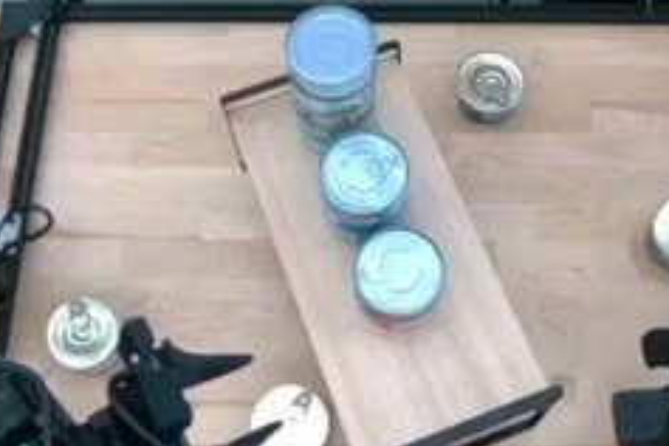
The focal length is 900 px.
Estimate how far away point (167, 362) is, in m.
0.734
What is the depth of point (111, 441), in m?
0.672
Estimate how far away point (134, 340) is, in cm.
72.4
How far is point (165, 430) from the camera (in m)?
0.639
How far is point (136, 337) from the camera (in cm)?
72.4
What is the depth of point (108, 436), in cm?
67.4
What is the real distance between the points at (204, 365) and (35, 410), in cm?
14.7
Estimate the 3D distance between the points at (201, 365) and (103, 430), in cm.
9.6
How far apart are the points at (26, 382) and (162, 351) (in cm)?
12.7
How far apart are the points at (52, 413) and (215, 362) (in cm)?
15.1
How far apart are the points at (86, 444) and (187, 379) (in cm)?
10.8
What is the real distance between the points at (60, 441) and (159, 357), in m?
0.120
